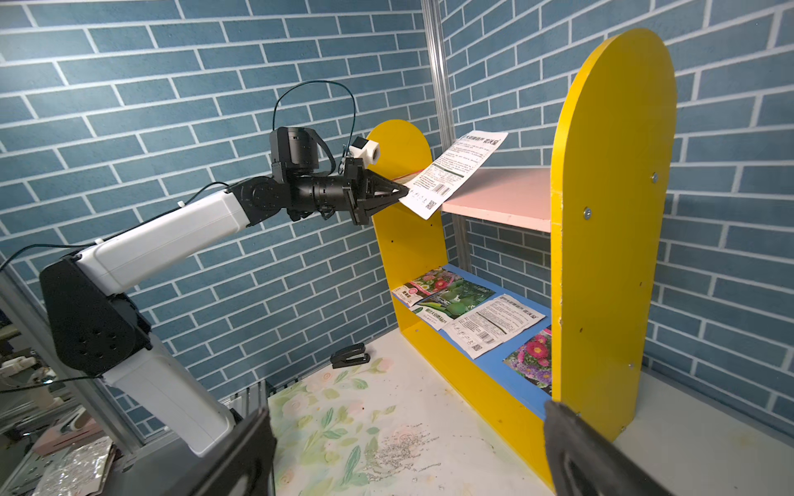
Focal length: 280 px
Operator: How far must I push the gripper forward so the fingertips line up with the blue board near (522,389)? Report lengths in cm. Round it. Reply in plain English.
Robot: Estimated 23 centimeters.
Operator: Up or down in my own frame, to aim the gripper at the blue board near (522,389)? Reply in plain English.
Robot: It's down.
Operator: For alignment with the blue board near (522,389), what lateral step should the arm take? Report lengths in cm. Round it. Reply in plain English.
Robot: Just about 18 centimeters right.
